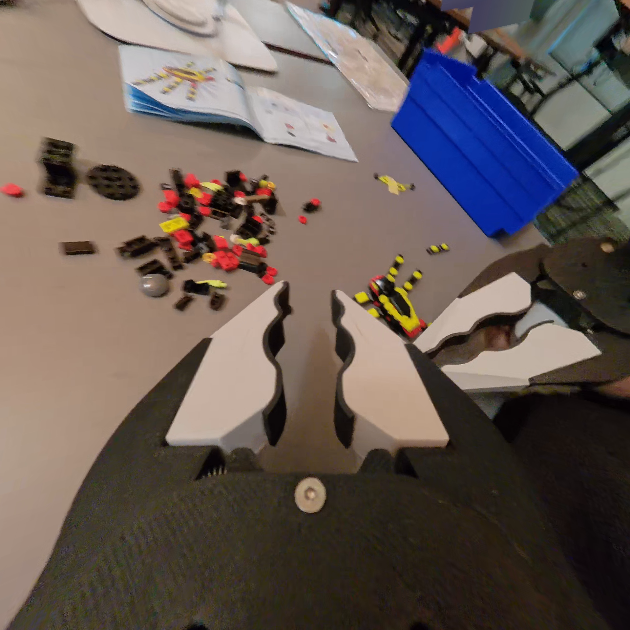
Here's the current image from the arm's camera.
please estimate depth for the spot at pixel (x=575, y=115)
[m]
4.250 m
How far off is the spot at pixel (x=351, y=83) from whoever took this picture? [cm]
48.5 cm
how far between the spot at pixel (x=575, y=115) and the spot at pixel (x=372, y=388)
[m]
6.728 m
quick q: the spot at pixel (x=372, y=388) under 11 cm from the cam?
yes
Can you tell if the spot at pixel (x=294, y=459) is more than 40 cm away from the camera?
no
